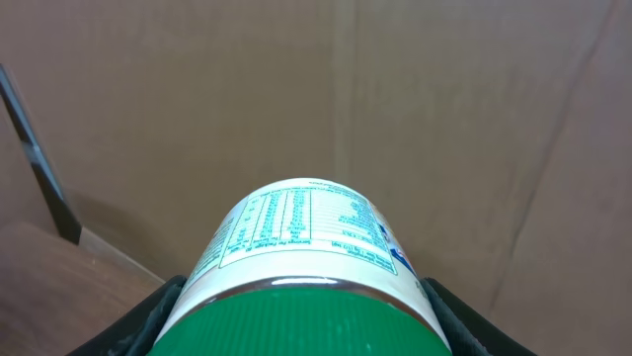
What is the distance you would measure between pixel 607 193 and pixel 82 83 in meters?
0.598

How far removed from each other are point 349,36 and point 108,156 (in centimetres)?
46.0

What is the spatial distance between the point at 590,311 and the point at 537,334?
4.3cm

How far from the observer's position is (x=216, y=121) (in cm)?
33.5

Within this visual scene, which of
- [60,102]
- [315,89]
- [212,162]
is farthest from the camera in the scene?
[60,102]

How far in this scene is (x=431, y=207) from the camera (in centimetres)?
24.7

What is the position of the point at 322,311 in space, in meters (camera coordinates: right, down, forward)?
(0.002, 0.026, 0.060)

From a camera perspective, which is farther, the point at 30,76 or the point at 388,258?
the point at 30,76

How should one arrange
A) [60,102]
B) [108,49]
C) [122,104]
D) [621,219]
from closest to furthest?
[621,219] < [108,49] < [122,104] < [60,102]

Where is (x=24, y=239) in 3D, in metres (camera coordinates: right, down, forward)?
(-0.584, 0.128, 0.641)

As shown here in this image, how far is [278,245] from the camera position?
76 millimetres

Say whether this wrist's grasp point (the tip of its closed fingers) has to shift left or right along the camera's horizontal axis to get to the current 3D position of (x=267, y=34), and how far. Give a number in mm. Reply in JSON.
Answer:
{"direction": "left", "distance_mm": 38}

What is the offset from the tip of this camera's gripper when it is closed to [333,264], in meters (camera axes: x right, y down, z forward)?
(0.005, -0.015, -0.024)

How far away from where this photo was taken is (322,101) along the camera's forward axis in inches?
10.23

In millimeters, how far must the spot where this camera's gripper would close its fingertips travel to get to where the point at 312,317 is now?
37

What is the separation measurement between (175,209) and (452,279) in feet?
1.215

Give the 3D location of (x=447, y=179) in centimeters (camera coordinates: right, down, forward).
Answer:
(9.8, 0.2, 23.3)

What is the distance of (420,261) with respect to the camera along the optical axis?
0.273 metres

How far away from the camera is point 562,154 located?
0.628 feet

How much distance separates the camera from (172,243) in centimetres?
50.7

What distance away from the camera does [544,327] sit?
24.0 cm

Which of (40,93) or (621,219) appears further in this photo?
(40,93)

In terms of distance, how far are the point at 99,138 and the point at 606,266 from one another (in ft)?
2.031

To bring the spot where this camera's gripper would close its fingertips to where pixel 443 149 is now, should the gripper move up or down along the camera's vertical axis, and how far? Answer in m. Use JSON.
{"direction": "up", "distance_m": 0.053}

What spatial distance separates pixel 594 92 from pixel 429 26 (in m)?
0.098

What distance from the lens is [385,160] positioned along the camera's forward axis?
0.251 metres

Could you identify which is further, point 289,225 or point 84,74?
point 84,74
